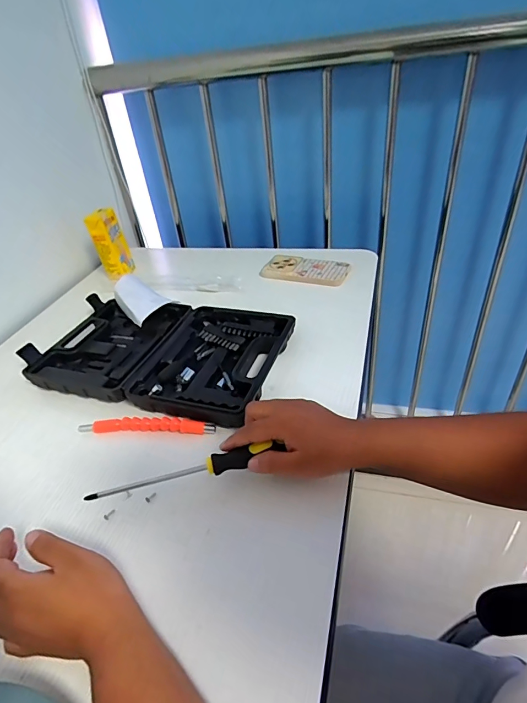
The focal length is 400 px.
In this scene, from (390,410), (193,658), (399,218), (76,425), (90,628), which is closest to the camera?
(90,628)

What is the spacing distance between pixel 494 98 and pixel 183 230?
72.1 cm

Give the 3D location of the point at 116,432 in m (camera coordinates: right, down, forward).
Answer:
(-0.180, 0.100, 0.491)

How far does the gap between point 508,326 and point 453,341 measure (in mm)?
148

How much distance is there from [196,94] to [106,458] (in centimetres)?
74.8

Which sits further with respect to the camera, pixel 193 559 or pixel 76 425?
pixel 76 425

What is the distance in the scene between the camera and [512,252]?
1.040 metres

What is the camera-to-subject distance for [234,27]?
0.913 meters

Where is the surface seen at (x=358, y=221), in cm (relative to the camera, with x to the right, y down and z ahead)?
(24.3, -33.1, 103.6)

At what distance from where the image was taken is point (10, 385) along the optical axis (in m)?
0.598

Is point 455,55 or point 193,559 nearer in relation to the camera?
point 193,559

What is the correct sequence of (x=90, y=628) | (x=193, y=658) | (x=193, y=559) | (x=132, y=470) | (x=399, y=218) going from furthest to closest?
(x=399, y=218), (x=132, y=470), (x=193, y=559), (x=193, y=658), (x=90, y=628)

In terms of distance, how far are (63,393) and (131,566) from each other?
0.951 feet

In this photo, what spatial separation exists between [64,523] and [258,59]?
87.4 cm

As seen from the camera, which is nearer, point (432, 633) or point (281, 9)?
point (281, 9)

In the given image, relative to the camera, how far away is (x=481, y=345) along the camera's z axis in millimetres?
1211

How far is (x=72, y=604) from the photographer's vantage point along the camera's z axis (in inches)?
10.75

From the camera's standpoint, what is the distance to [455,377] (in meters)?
1.257

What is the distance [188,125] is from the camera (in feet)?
2.941

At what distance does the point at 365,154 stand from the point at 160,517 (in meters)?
0.837

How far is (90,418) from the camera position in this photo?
51.5cm

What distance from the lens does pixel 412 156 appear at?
2.990ft

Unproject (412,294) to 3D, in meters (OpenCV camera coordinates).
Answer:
(0.436, -0.167, 1.188)
